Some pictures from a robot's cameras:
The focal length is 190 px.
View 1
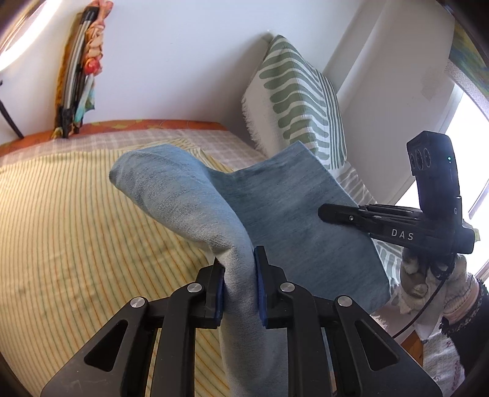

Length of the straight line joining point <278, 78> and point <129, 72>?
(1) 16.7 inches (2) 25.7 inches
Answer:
(1)
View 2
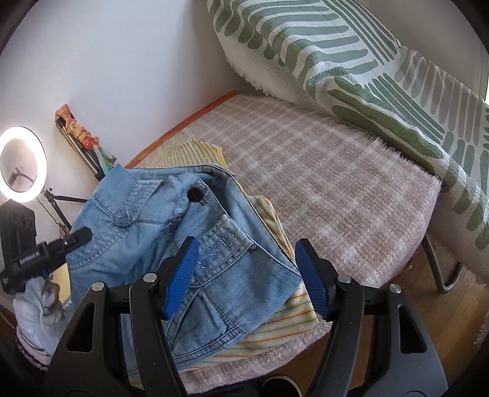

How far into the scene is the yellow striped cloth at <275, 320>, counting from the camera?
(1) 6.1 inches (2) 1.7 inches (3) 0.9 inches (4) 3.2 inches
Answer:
(1)
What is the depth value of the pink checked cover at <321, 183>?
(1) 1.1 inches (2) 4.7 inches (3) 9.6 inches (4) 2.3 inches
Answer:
(3)
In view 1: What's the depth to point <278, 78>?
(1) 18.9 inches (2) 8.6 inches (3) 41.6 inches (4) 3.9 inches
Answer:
(1)
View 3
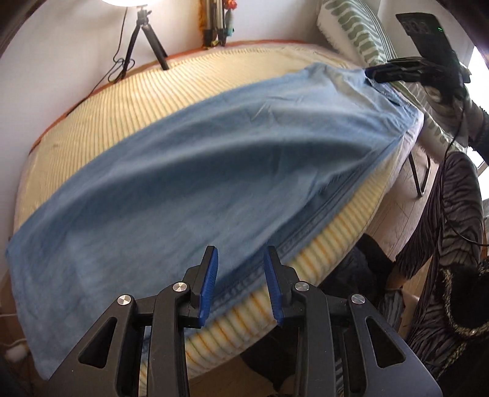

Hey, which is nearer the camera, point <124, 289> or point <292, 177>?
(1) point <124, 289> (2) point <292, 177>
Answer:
(1)
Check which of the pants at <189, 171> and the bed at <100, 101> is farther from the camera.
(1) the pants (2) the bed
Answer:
(2)
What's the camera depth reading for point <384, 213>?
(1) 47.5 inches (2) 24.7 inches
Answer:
(2)
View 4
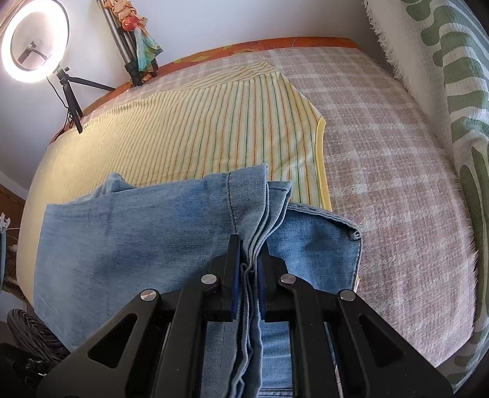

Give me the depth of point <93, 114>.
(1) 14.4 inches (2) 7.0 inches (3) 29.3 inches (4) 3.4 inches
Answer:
(1)
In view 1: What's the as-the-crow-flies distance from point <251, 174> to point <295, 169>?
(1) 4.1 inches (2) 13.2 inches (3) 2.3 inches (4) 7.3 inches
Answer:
(3)
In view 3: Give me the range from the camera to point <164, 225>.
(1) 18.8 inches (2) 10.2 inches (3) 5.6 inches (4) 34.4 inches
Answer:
(3)
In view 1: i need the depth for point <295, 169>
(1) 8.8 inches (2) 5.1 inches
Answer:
(1)
